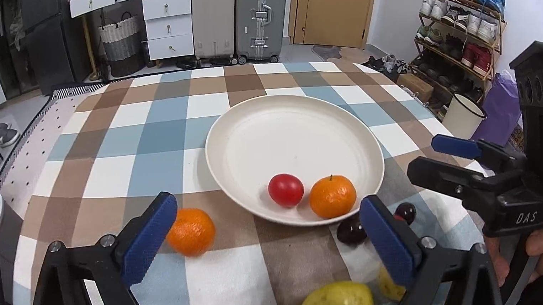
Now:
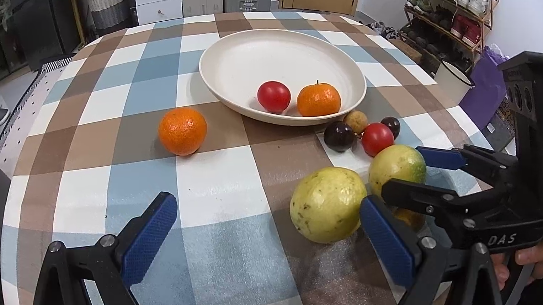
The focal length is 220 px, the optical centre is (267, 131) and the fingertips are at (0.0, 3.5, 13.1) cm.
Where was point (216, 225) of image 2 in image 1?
out of view
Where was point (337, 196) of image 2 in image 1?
out of view
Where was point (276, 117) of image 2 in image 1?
[288, 218]
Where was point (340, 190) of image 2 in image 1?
out of view
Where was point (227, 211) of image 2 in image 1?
out of view
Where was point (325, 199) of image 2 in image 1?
out of view
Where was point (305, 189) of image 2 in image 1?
out of view
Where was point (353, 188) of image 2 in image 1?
out of view
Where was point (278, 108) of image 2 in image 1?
[290, 204]
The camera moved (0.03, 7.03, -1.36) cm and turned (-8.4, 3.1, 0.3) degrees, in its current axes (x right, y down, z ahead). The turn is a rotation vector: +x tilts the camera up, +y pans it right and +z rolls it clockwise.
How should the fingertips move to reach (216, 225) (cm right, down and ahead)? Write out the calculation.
Match in image 1: out of view, so can't triangulate
Depth ≈ 17.0 cm
Right of the camera ≈ -4.3 cm
Down from the camera ≈ 8.0 cm
From the fingertips = (right, down, depth) - fingertips = (-4.3, 8.0, 17.0) - (0.0, 3.5, 13.1) = (-4.3, 4.5, 3.9) cm
Is that point where the fingertips would close? no
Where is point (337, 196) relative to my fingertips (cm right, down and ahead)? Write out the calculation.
Match in image 1: out of view, so can't triangulate
Depth ≈ 13.6 cm
Right of the camera ≈ 4.6 cm
Down from the camera ≈ 4.3 cm
From the fingertips = (right, down, depth) - fingertips = (4.6, 4.3, 13.6) - (0.0, 3.5, 13.1) = (4.6, 0.8, 0.5) cm
Is that point where the fingertips would close? maybe
